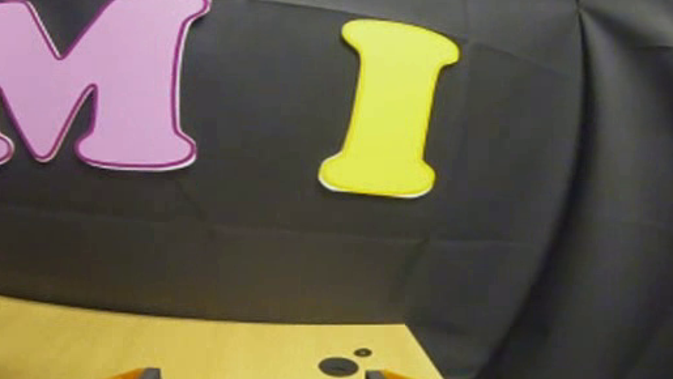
### So which is further, point (516, 204) or point (243, 352)?
Given point (516, 204) and point (243, 352), the farther one from the lens is point (516, 204).

### What's the depth to point (447, 374)?
The depth of point (447, 374) is 28.8 inches.

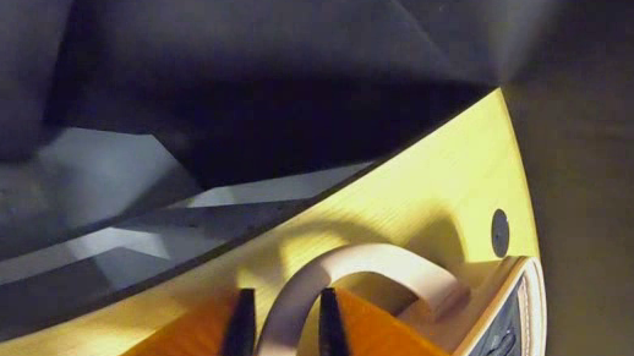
### So which is further, point (470, 175) or point (381, 71)?
Given point (470, 175) and point (381, 71), the farther one from the lens is point (381, 71).

### What's the depth to point (261, 306)?
The depth of point (261, 306) is 6.7 inches.

